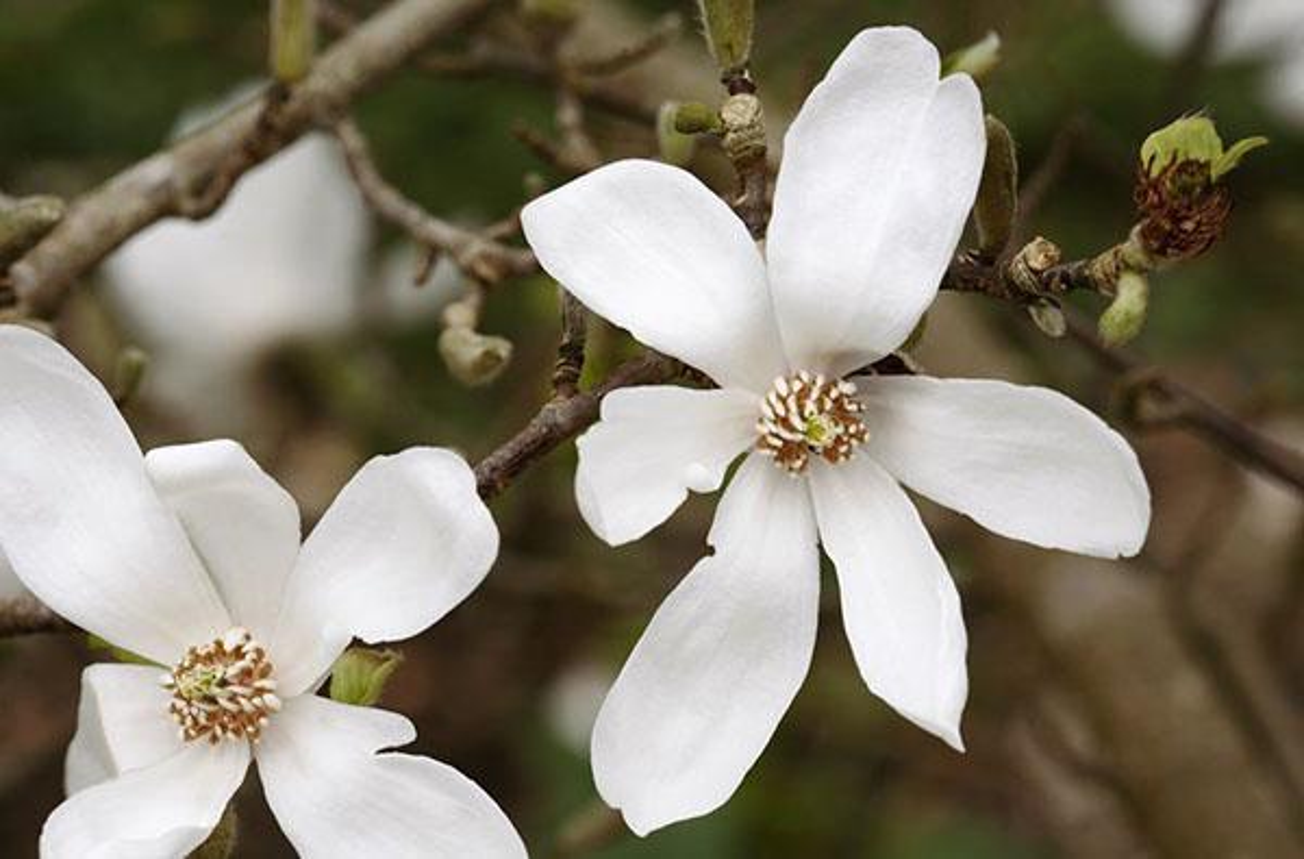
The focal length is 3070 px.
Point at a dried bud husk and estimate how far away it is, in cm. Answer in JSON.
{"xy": [996, 192], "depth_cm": 41.0}
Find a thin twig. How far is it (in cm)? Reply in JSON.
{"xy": [1196, 412], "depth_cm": 52.5}
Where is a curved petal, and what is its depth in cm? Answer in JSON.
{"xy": [716, 660], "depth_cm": 41.4}
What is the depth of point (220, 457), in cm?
40.6
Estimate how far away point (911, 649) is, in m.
0.41
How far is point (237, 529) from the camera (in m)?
0.42
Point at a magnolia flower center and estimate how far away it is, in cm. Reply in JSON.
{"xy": [222, 690], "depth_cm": 41.2}
